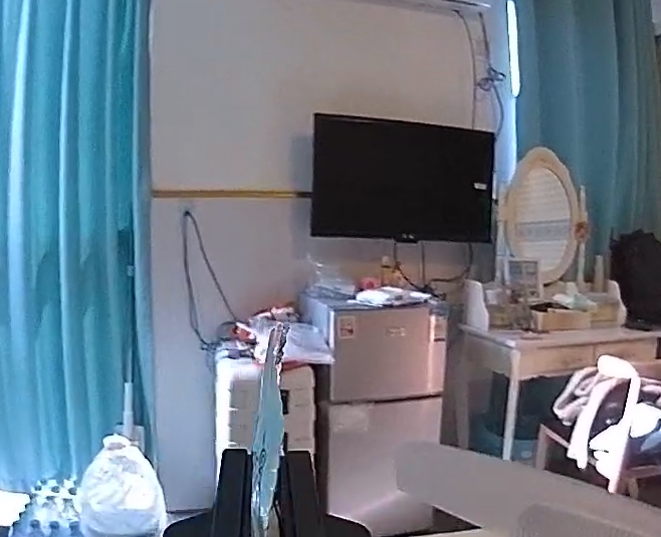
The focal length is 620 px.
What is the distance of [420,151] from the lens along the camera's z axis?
225.6cm

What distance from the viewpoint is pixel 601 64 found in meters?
2.489

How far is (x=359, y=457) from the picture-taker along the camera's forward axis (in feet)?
6.285

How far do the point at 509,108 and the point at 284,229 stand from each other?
1.060 meters

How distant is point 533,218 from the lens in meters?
2.402

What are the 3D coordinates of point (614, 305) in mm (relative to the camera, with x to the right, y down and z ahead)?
(1173, 134, 2368)

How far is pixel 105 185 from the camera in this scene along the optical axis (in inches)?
81.58

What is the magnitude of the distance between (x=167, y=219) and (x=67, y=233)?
36.3cm

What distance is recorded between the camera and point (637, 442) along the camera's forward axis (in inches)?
62.22

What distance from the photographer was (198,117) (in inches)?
82.57

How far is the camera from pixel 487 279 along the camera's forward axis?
2.378m

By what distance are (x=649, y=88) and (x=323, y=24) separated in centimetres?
157.1

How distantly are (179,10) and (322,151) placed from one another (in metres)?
0.733

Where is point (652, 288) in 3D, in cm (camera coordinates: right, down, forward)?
(139.7, 6.4, 242.9)

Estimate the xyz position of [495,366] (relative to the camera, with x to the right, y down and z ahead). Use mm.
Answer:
(586, 338, 2119)

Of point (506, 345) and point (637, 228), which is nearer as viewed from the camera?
point (506, 345)

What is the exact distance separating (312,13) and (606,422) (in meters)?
1.716

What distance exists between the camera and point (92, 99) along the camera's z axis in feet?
6.687

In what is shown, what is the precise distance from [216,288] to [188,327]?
170 mm

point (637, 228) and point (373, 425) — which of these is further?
point (637, 228)

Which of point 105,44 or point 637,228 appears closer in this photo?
point 105,44
